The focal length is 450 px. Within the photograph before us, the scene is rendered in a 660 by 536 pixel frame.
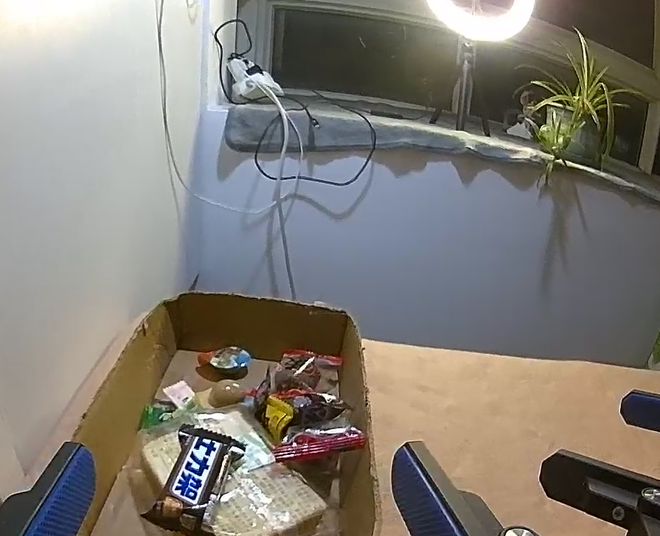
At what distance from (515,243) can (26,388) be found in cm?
85.1

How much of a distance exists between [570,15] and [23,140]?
182.9cm

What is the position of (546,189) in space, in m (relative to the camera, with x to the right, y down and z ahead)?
(0.435, -0.163, 0.817)

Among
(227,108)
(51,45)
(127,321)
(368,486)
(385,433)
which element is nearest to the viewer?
(368,486)

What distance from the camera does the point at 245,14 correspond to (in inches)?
51.39

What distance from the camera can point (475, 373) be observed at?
44.3 cm

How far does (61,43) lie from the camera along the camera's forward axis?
27.0cm

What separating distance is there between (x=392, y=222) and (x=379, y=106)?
2.423 ft

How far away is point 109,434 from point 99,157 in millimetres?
254

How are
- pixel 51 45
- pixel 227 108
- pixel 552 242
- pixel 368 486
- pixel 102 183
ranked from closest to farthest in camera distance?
pixel 368 486 → pixel 51 45 → pixel 102 183 → pixel 227 108 → pixel 552 242

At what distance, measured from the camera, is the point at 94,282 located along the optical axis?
1.262ft

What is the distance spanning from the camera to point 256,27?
4.389 feet

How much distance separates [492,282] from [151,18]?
76.4 centimetres

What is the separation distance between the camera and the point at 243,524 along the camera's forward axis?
20.5cm

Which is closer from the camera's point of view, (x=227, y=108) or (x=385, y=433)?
(x=385, y=433)

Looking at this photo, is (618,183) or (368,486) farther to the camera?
(618,183)

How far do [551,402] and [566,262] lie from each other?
556 mm

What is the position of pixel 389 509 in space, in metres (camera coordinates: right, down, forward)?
(0.047, 0.163, 0.278)

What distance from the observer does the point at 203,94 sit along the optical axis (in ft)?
2.41

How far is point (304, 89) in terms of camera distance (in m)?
1.49

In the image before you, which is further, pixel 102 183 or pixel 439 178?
pixel 439 178

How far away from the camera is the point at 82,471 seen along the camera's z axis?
0.299 ft

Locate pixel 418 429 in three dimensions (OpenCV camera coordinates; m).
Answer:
(0.078, 0.131, 0.356)
